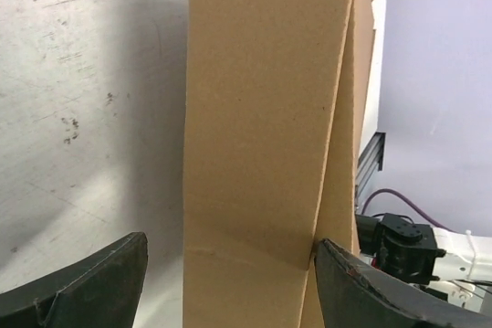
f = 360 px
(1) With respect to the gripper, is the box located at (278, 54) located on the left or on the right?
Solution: Right
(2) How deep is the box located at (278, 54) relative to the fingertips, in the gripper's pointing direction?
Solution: 38mm
